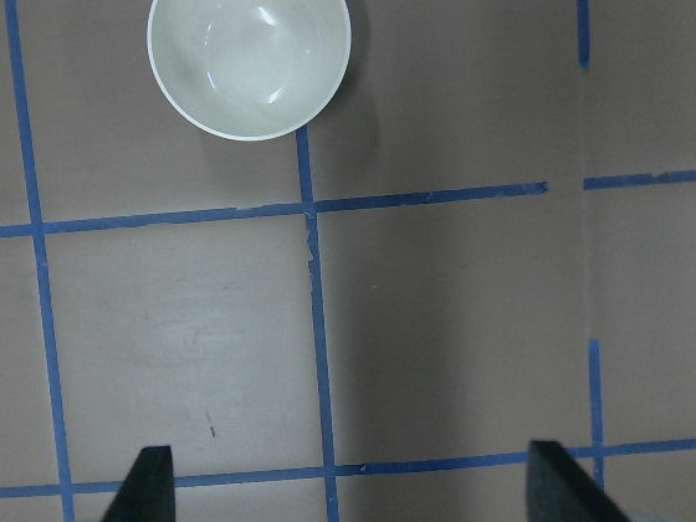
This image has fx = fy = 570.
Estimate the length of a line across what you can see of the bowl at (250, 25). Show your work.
Physical span ≈ 15.3 cm
Opposite edges: (147, 44), (349, 44)
Span in the image = 349 - 147 = 202 px
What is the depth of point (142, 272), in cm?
51.0
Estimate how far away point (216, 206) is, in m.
0.505
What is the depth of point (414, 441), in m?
0.520
